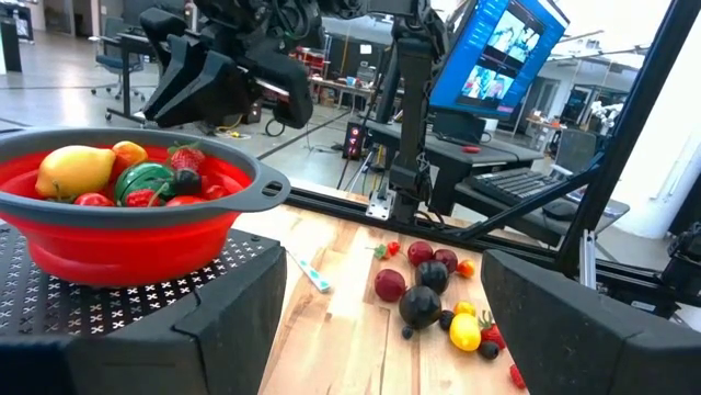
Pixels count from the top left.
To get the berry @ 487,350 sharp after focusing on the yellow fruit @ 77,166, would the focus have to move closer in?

No

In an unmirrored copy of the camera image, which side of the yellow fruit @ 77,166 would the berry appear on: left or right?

Right

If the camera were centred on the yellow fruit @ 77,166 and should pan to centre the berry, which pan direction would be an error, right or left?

Left

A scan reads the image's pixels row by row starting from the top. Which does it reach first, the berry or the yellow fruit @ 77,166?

The yellow fruit

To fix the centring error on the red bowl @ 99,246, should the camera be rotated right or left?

Left

